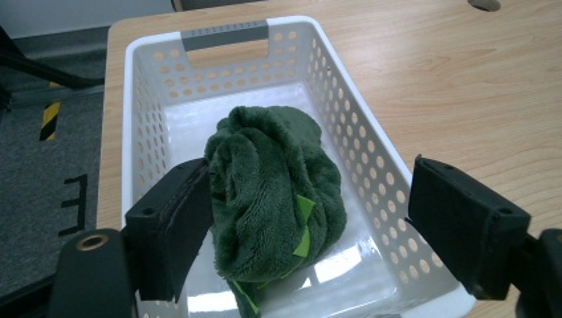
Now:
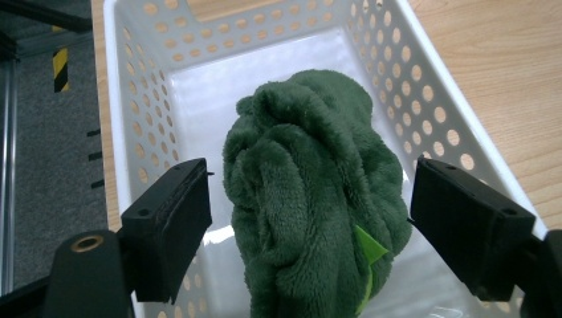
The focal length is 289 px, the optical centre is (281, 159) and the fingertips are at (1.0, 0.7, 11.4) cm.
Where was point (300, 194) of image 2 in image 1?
[255, 161]
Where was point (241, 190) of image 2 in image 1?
[216, 177]
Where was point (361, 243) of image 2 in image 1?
[299, 204]
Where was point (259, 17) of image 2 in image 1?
[239, 69]
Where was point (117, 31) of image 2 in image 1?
[133, 69]
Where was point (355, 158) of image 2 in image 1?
[297, 149]
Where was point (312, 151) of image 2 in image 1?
[266, 140]
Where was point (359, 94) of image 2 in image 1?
[311, 124]
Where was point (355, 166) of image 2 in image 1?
[297, 153]
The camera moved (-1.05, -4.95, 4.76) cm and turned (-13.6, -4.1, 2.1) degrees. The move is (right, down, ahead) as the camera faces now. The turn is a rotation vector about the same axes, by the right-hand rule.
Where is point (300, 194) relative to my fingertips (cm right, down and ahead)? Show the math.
Match in image 1: (255, 161)
Lens distortion: small
Corrected for the turn = (255, 161) rotated by (13.6, 4.1, -2.1) degrees = (274, 92)
Shift in y = 92 - 194 = -102 px
Pixels from centre = 92 - 159 = -67 px
Depth = (focal length × move down - pixels from centre × move ahead) / shift = (289 × (-4.95) - (-67) × 4.76) / (-102) = (-1430.55 - (-318.92)) / (-102) = -1111.63 / (-102) = 10.9 cm
Right of the camera = (x - centre x) × depth / focal length = (300 - 281) × 10.9 / 289 = 0.7 cm
Down from the camera = (y - centre y) × depth / focal length = (194 - 159) × 10.9 / 289 = 1.3 cm
From the fingertips = (right, down, depth) - fingertips = (0.7, 1.3, 10.9) - (1.0, 0.7, 11.4) = (-0.3, 0.6, -0.5) cm
Is that point where the fingertips would close? yes
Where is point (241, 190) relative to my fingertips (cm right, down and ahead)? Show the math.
Match in image 1: (216, 177)
Lens distortion: small
Corrected for the turn = (216, 177) rotated by (13.6, 4.1, -2.1) degrees = (236, 110)
Shift in y = 110 - 190 = -80 px
Pixels from centre = 110 - 159 = -49 px
Depth = (focal length × move down - pixels from centre × move ahead) / shift = (289 × (-4.95) - (-49) × 4.76) / (-80) = (-1430.55 - (-233.24)) / (-80) = -1197.31 / (-80) = 15.0 cm
Right of the camera = (x - centre x) × depth / focal length = (241 - 281) × 15.0 / 289 = -2.1 cm
Down from the camera = (y - centre y) × depth / focal length = (190 - 159) × 15.0 / 289 = 1.6 cm
From the fingertips = (right, down, depth) - fingertips = (-2.1, 1.6, 15.0) - (1.0, 0.7, 11.4) = (-3.1, 0.9, 3.6) cm
Is that point where the fingertips would close? no
